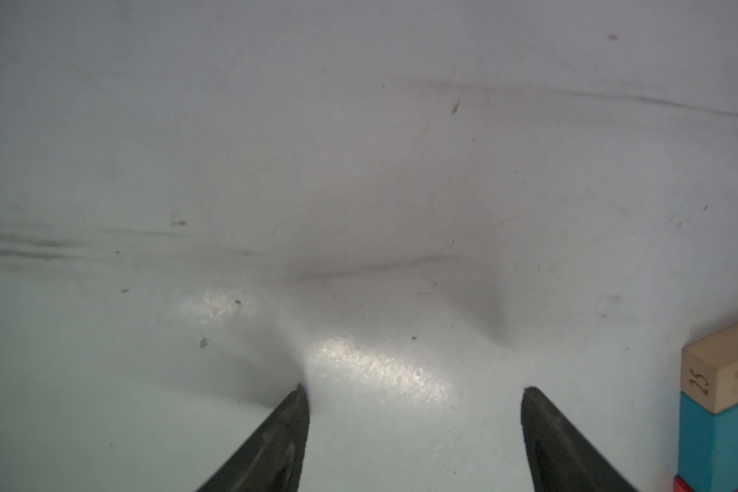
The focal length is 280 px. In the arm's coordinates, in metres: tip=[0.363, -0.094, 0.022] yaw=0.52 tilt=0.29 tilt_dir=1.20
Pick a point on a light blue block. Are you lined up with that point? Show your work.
Light blue block: pixel (719, 443)
Where the gripper would land: (396, 377)
Error right in the picture ≈ 0.150 m
Error up in the picture ≈ -0.048 m
Picture right, in the arm's axes = (cos(yaw), sin(yaw)) = (cos(0.52), sin(0.52)) = (0.868, 0.497)
Picture up, in the arm's axes = (-sin(yaw), cos(yaw)) = (-0.497, 0.868)
Move = error right × picture right + error up × picture up = 0.150 × (0.868, 0.497) + (-0.048) × (-0.497, 0.868) = (0.154, 0.033) m
Goal = tip + move = (0.363, -0.094) + (0.154, 0.033) = (0.517, -0.061) m
Distance to move = √(0.154² + 0.033²) = 0.157 m
Lined up (within 0.02 m)? 0.157 ≥ 0.02, so no
